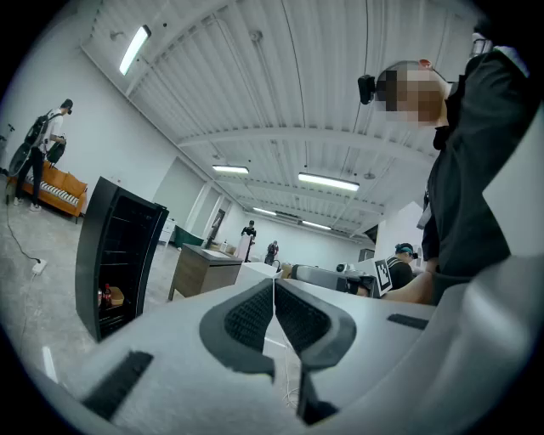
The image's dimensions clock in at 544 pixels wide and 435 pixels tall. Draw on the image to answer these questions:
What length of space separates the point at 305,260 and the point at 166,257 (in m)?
4.337

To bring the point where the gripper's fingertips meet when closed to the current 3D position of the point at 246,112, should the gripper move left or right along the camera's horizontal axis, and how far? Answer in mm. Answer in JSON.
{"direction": "left", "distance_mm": 413}

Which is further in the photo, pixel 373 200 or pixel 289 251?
pixel 289 251

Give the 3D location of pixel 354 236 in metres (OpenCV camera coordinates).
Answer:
(3.129, 0.737, 4.328)

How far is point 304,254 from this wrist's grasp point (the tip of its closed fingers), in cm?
488.7

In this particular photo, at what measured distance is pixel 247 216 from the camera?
5130 millimetres

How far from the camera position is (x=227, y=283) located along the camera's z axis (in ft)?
5.213

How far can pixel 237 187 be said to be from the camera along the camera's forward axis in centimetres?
461.4

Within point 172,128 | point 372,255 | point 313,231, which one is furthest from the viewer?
point 313,231

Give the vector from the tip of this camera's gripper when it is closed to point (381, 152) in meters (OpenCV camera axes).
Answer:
(1.539, -0.965, 1.250)

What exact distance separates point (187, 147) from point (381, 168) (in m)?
4.766

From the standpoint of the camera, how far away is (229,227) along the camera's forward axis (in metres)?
4.919

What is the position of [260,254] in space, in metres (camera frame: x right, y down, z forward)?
(-0.428, 1.513, 5.059)

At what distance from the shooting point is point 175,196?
347.0cm

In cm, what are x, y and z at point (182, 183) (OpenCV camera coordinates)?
(-285.5, -110.0, 358.0)

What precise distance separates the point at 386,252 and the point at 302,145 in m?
2.927

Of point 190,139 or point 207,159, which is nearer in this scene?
point 190,139

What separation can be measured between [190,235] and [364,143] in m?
4.584

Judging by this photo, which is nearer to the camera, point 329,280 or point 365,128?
point 329,280

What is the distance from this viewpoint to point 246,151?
8.964 feet

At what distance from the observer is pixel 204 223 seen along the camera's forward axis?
4.633 metres

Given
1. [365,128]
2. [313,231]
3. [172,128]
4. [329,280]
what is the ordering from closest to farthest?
[329,280], [365,128], [172,128], [313,231]

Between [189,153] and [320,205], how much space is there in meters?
4.416

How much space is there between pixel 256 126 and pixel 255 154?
798 mm

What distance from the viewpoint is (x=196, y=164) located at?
3.664m

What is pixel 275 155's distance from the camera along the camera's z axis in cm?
256.7

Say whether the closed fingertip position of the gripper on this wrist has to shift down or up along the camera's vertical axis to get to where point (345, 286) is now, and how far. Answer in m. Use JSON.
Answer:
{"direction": "down", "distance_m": 0.050}
